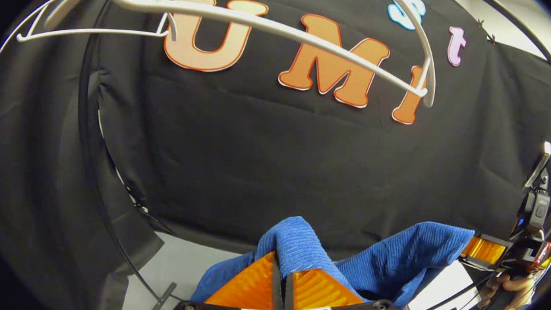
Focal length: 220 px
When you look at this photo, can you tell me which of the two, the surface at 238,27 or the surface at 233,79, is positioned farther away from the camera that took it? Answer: the surface at 233,79
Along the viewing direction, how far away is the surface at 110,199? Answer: 67.6 cm
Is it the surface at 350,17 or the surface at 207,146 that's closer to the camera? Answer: the surface at 350,17
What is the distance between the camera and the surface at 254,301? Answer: 8.0 cm
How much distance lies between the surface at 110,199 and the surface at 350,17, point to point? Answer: 121.9 cm
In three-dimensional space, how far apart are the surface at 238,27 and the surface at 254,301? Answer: 69.4 cm
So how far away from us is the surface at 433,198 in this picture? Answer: 98.8 cm
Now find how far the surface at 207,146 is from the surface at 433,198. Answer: 127.2 cm
